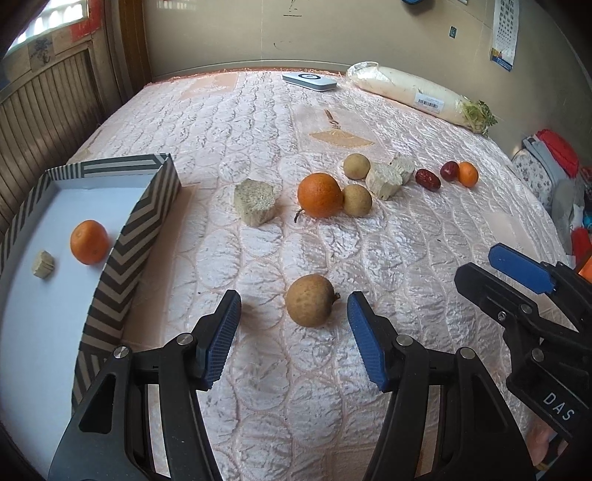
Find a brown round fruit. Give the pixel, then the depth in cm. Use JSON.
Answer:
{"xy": [310, 300], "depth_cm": 11.1}

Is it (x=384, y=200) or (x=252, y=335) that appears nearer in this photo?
(x=252, y=335)

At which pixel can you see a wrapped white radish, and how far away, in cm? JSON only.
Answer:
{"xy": [414, 94], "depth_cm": 31.3}

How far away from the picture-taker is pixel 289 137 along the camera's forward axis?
230mm

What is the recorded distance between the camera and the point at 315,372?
107 mm

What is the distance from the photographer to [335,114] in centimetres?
28.0

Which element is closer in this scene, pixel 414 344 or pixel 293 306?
pixel 414 344

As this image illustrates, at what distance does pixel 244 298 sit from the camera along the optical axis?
0.129 metres

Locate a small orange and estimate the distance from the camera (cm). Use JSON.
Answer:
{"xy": [468, 174], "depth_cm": 20.1}

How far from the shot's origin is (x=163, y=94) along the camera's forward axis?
0.335 m

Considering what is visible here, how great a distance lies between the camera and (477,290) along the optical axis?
3.49 inches

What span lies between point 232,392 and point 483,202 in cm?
31.2

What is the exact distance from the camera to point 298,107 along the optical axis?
283mm

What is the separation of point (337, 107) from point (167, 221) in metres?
0.288

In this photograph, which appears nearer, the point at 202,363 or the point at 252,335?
the point at 202,363

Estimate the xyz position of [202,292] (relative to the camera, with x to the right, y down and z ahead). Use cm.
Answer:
(-5.5, 3.1, 12.8)

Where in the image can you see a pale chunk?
(43, 263)

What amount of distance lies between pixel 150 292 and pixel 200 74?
0.539 metres

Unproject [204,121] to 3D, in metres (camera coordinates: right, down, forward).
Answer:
(-0.115, -0.156, 0.251)

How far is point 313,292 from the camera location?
112 mm

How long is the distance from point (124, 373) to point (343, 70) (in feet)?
2.697

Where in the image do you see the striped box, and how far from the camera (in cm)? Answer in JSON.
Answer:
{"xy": [141, 229], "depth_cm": 12.2}
